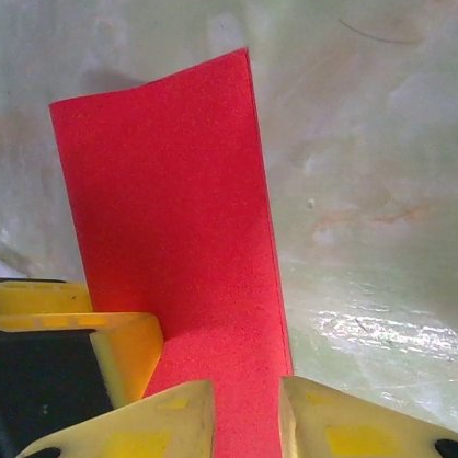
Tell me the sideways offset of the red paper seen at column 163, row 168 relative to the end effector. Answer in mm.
29 mm to the left
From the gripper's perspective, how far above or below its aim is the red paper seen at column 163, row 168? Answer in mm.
29 mm up
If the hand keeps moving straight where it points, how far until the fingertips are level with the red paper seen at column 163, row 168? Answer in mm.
79 mm
